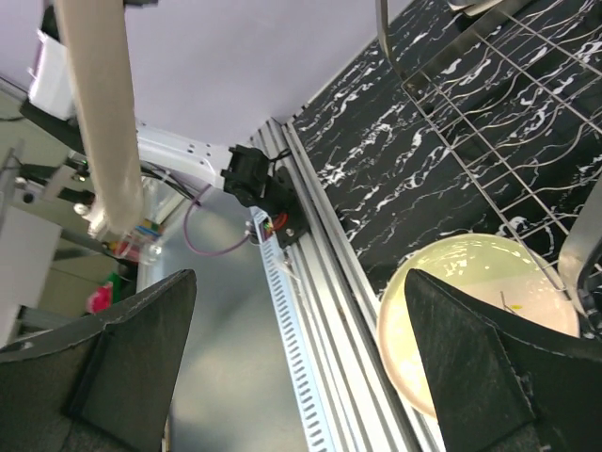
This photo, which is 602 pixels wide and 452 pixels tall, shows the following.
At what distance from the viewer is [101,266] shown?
286.1 cm

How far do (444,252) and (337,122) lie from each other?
38.7cm

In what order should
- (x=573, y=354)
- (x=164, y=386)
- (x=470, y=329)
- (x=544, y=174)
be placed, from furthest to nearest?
(x=544, y=174)
(x=164, y=386)
(x=470, y=329)
(x=573, y=354)

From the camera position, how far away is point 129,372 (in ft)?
0.304

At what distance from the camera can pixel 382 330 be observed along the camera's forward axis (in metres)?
0.461

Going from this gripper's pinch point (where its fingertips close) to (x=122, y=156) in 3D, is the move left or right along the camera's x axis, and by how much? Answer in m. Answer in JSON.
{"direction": "left", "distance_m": 0.064}

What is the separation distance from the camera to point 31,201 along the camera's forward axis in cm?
89.5

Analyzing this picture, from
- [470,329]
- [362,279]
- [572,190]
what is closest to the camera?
[470,329]

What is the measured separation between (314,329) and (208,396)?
0.828 ft

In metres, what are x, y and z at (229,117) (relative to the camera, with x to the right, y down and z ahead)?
(-0.185, -0.279, 0.912)

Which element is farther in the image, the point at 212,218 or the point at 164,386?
the point at 212,218

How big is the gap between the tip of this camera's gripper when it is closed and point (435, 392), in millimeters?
63

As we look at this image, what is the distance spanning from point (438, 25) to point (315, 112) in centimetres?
28.6

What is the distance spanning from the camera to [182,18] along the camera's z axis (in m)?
0.738

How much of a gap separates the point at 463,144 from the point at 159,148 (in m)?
0.464

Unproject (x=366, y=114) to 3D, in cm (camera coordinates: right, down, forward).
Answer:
(11.5, -21.5, 68.4)

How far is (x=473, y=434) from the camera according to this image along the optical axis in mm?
91

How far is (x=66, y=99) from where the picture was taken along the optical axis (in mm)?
497

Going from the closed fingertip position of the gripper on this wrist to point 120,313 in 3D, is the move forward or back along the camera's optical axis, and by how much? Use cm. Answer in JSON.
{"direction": "back", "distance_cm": 5.2}

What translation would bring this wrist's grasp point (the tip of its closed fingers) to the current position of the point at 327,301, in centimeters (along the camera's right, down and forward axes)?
(3.6, 8.9, 40.6)

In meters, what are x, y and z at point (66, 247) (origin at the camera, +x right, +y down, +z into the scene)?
(-1.762, 0.127, 2.696)

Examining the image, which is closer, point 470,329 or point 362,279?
point 470,329

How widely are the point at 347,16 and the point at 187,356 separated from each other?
79.8cm

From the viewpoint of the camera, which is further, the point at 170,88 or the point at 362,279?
the point at 170,88

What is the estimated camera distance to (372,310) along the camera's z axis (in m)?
0.498

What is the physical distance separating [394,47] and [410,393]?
620 millimetres

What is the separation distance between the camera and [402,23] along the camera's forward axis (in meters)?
0.731
